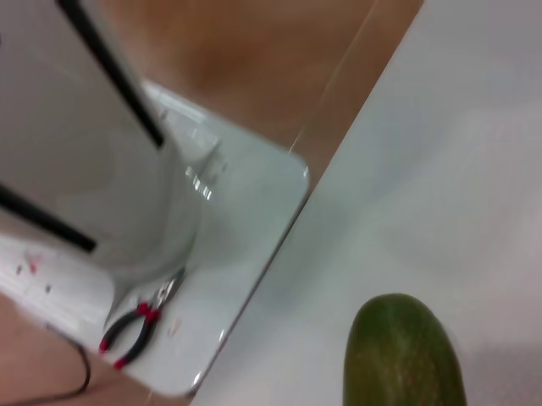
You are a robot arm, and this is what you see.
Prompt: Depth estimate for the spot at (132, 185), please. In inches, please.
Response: 21.8

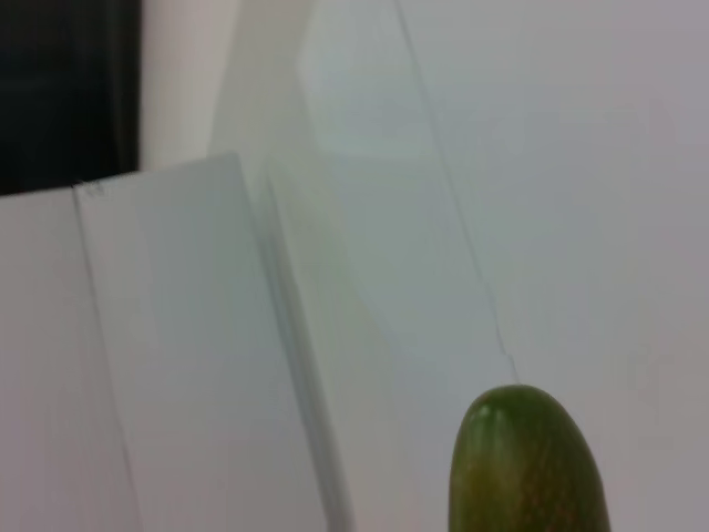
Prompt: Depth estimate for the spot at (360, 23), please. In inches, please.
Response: 33.4

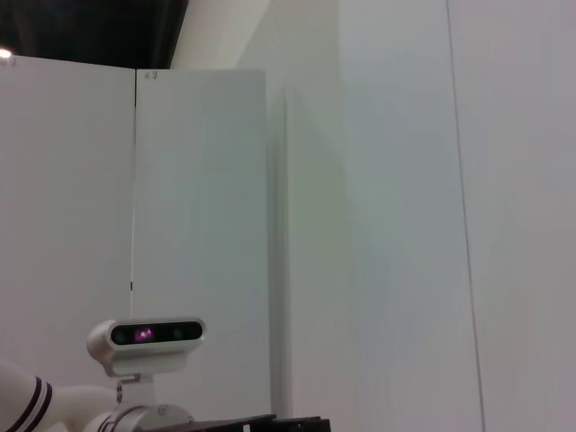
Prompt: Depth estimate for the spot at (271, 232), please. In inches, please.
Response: 60.6

